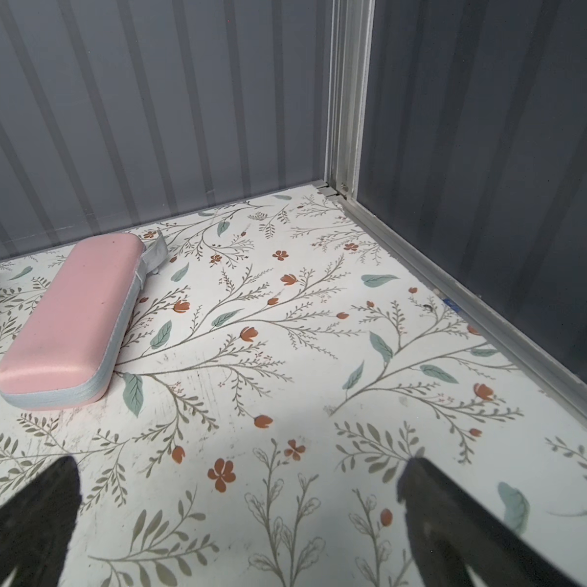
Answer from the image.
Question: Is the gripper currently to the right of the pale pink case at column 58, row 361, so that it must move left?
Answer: Yes

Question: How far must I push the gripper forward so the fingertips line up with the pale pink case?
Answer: 11.6cm

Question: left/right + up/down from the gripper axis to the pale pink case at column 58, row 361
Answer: Left by 12.8cm, down by 5.4cm

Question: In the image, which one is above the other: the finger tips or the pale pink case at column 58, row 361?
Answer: The pale pink case at column 58, row 361

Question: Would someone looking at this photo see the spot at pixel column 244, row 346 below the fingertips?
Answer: No

